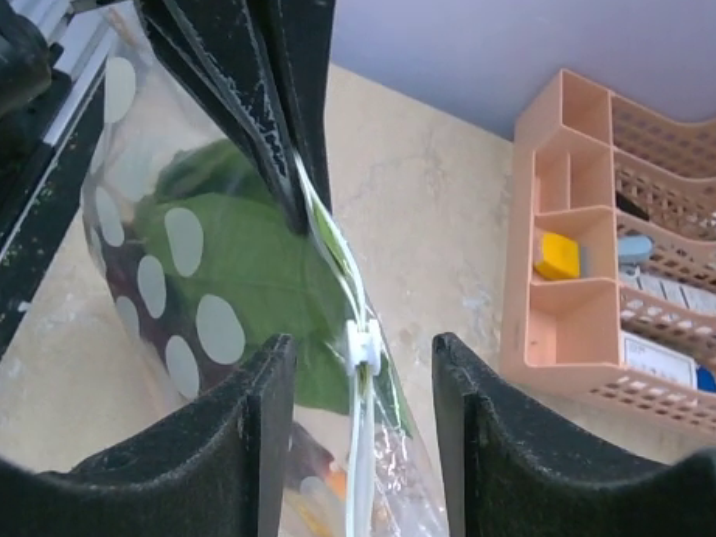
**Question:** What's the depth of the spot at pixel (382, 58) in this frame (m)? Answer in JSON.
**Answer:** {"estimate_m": 0.684}

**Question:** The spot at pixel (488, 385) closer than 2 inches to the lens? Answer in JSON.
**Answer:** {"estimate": false}

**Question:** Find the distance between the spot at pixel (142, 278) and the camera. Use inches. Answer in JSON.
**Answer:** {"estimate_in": 11.1}

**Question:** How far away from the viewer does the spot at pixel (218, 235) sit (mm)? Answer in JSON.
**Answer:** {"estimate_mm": 237}

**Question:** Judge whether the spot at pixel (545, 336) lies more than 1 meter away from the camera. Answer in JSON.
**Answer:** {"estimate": false}

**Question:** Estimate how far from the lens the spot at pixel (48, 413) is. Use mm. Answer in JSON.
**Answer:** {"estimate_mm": 418}

